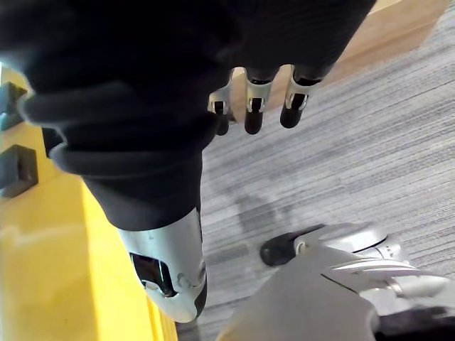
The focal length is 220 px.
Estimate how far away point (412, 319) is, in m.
0.079
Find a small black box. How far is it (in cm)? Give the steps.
Position in the image: (18, 160)
Opposite edges: (19, 145), (19, 194)
Span in pixels = 194 - 145 = 49 px
Actual span ≈ 12.7 cm
Depth = focal length · actual span / span in pixels = 220 · 12.7 / 49 = 57.0 cm
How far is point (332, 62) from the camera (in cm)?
7.9
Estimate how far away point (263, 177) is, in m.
0.607
